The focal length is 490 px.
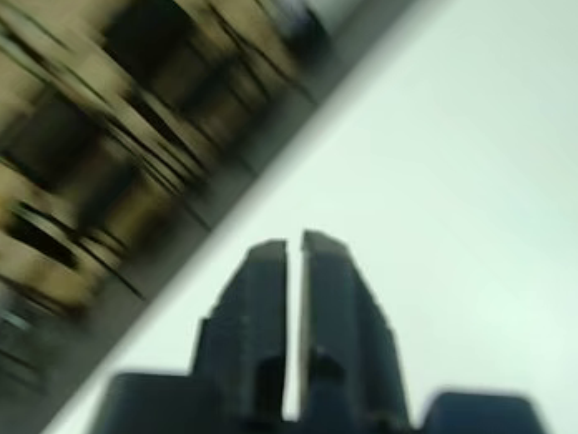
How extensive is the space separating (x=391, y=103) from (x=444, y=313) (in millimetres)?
327

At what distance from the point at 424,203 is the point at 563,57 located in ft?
0.615

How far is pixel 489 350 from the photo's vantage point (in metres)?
0.318

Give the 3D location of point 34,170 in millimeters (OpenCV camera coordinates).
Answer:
(-1313, -233, 2597)

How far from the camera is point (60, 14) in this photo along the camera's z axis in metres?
2.835

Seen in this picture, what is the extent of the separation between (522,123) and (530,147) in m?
0.035

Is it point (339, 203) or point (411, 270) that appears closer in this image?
point (411, 270)

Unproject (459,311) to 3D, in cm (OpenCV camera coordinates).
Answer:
(12.5, 6.9, 35.2)

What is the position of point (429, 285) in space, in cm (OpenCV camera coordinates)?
(11.2, 5.4, 38.6)

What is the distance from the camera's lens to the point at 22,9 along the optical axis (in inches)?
111.47

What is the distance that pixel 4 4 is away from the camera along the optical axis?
2825 mm

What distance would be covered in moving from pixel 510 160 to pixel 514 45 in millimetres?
179

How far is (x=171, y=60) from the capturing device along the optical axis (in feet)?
8.752

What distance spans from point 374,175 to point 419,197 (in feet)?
0.256

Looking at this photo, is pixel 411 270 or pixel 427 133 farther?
pixel 427 133

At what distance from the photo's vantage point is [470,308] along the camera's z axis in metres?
0.349

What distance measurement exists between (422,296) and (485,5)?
1.391 ft

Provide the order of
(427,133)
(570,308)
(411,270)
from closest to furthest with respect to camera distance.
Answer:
1. (570,308)
2. (411,270)
3. (427,133)

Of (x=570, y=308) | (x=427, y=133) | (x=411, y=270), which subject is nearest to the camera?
(x=570, y=308)

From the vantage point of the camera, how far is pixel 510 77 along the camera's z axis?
0.504 metres

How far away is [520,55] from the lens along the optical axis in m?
0.520

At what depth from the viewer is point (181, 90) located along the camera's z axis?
275.9 cm
